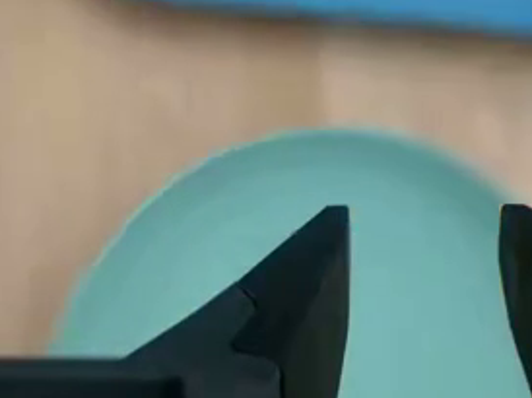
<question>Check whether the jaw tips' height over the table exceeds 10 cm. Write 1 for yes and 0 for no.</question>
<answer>1.</answer>
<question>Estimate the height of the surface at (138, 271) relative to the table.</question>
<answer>1.5 cm.</answer>
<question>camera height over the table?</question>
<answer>27.3 cm.</answer>
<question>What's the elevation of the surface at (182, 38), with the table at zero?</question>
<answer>0.0 cm.</answer>
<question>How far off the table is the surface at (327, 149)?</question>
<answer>1.8 cm.</answer>
